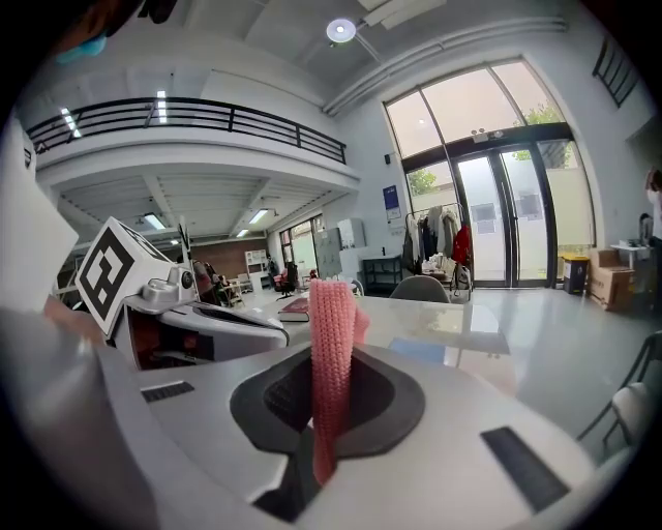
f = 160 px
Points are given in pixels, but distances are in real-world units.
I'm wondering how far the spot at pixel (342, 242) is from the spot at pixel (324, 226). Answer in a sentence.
distance from the spot at pixel (324, 226) to the spot at pixel (342, 242) is roughly 114 cm
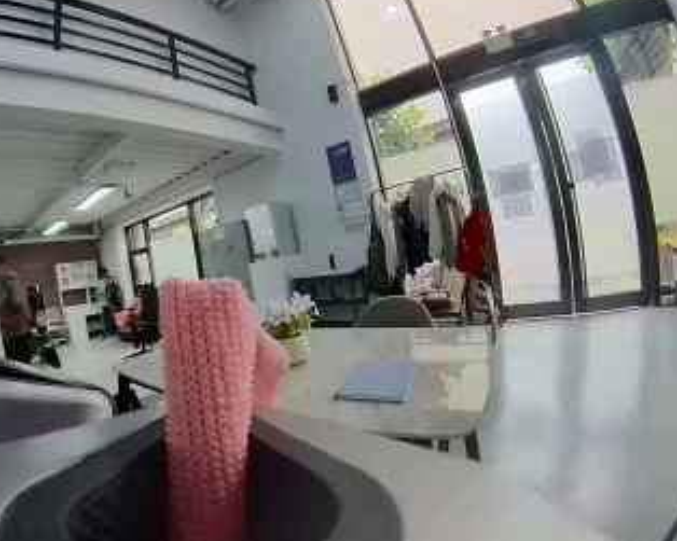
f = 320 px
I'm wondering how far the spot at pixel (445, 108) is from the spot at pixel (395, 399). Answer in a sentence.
distance from the spot at pixel (395, 399) to the spot at pixel (445, 108) is roughly 362 cm
